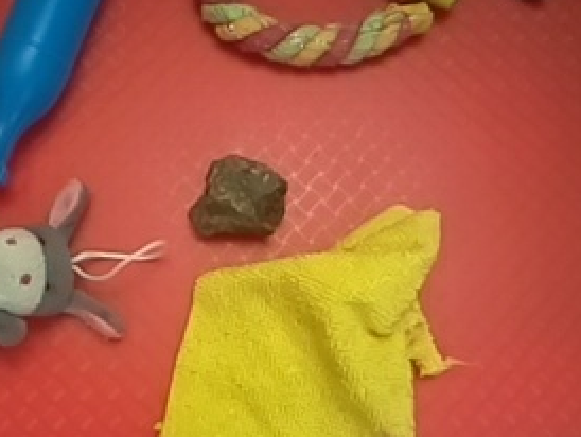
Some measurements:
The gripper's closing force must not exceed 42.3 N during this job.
Can you tell how far the gray animal at column 9, row 281 is from the camera? Roughly is fine. 242 mm
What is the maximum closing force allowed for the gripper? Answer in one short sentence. The maximum closing force allowed is 42.3 N.
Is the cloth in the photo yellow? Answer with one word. Yes
Find the depth of the spot at pixel column 317, row 172. Roughly is fine. 292 mm
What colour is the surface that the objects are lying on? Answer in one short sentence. The surface is red.
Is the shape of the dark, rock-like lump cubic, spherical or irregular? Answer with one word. Irregular
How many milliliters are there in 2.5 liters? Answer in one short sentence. There are 2500 milliliters in 2.5 liters.
